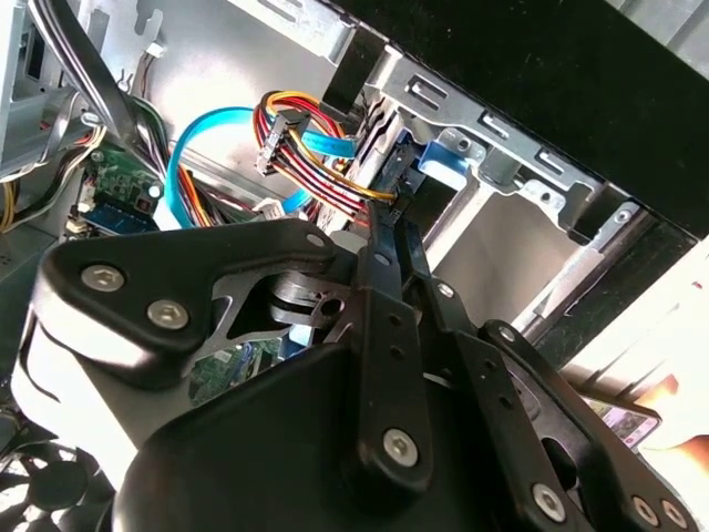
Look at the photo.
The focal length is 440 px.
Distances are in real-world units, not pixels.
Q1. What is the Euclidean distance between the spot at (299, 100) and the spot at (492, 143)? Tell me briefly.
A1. Somewhere around 78 millimetres.

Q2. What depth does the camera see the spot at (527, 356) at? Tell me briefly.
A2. 110 millimetres, roughly.

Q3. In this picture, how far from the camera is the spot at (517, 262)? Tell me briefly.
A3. The depth is 227 millimetres.

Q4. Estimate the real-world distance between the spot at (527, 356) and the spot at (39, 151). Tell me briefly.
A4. The distance is about 255 millimetres.

